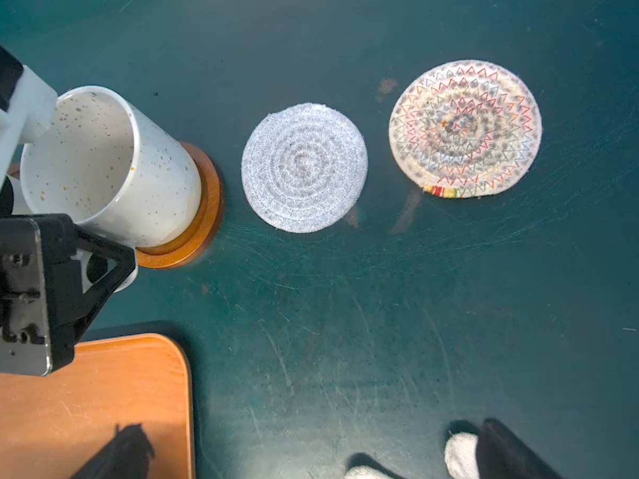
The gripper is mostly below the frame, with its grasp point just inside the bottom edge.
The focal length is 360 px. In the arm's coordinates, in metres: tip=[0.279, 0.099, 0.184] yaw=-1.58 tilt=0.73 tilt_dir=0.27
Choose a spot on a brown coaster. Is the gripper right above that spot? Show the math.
Brown coaster: at (202, 225)
Spot straight below the gripper: (357, 371)
Error right in the image ≈ -0.125 m
Error up in the image ≈ 0.108 m
Image right, in the arm's axes = (cos(yaw), sin(yaw)) = (cos(-1.58), sin(-1.58)) = (-0.009, -1.000)
Image up, in the arm's axes = (-sin(yaw), cos(yaw)) = (1.000, -0.009)
Move = error right × image right + error up × image up = -0.125 × (-0.009, -1.000) + 0.108 × (1.000, -0.009) = (0.109, 0.124) m
New position = tip + move = (0.279, 0.099) + (0.109, 0.124) = (0.388, 0.223) m
Distance to move = √(0.109² + 0.124²) = 0.165 m
Lined up (within 0.02 m)? 0.165 ≥ 0.02, so no
